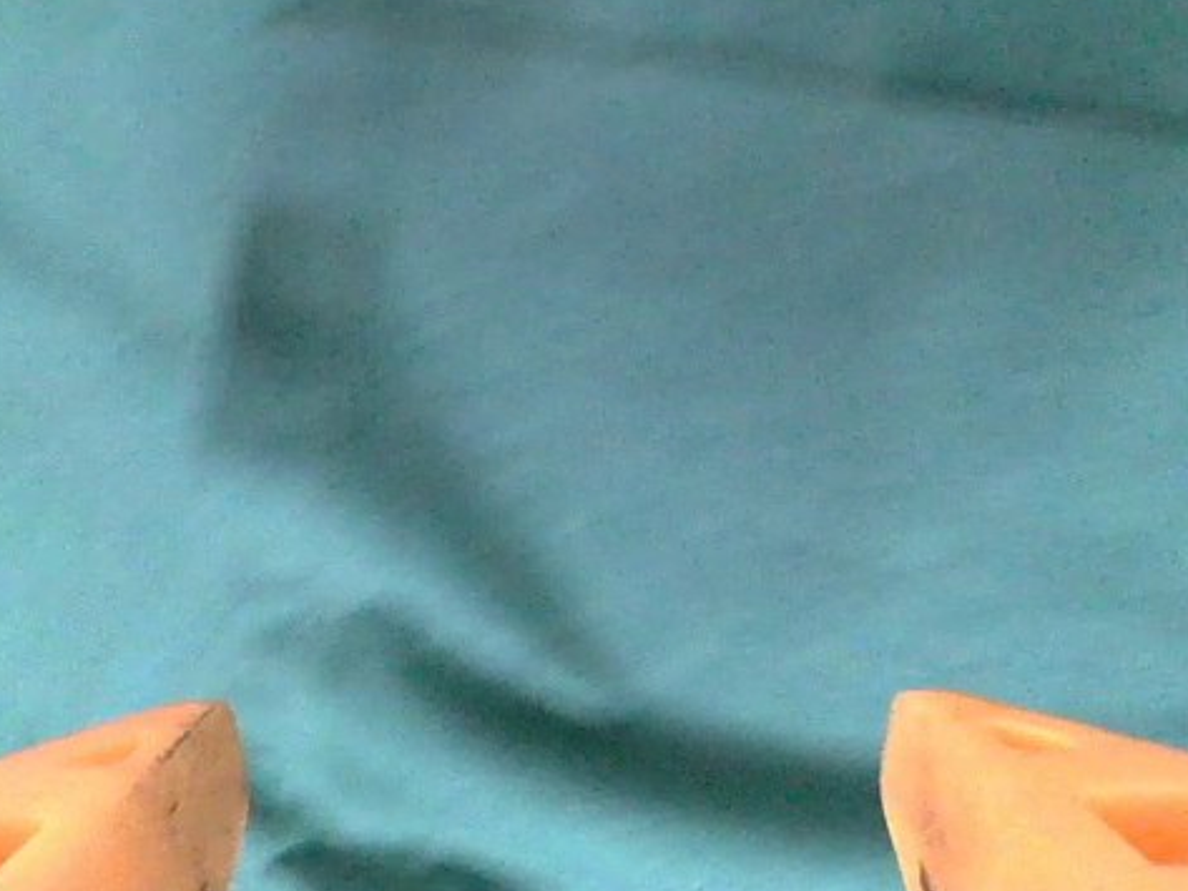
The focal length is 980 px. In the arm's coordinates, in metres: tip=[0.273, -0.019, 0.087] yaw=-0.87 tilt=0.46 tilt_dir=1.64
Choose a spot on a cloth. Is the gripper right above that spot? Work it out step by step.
Cloth: at (553, 287)
Spot straight below the gripper: (730, 508)
Error right in the picture ≈ -0.031 m
Error up in the picture ≈ 0.036 m
Picture right, in the arm's axes = (cos(yaw), sin(yaw)) = (cos(-0.87), sin(-0.87)) = (0.645, -0.764)
Picture up, in the arm's axes = (-sin(yaw), cos(yaw)) = (0.764, 0.645)
Move = error right * picture right + error up * picture up = -0.031 * (0.645, -0.764) + 0.036 * (0.764, 0.645) = (0.008, 0.047) m
Goal = tip + move = (0.273, -0.019) + (0.008, 0.047) = (0.281, 0.028) m
Length of the move = sqrt(0.008^2 + 0.047^2) = 0.048 m
Lined up (within 0.02 m)? 0.048 >= 0.02, so no
